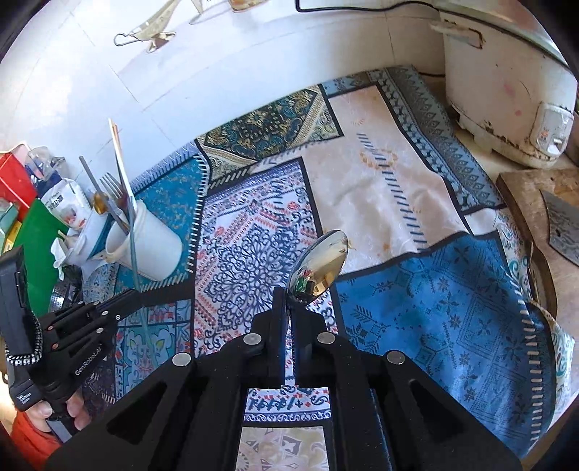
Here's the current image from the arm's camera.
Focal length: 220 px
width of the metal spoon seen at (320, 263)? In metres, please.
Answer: 0.022 metres
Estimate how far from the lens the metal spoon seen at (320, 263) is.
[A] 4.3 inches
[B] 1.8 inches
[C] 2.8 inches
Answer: A
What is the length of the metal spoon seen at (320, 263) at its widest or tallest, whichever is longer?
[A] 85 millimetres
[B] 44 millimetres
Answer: B
